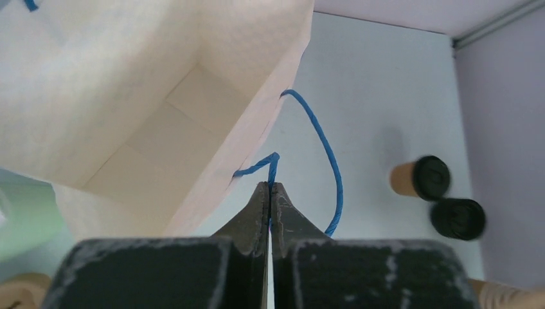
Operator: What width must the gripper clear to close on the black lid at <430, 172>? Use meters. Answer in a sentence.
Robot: Side to side, the width of the black lid at <430, 172> is about 0.075 m.
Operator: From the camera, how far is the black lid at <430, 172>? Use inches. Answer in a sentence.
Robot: The black lid at <430, 172> is at a depth of 20.4 in.
